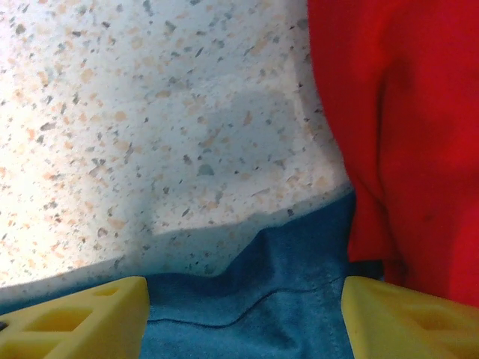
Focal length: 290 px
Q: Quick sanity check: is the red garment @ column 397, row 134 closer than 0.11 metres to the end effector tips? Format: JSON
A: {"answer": true}
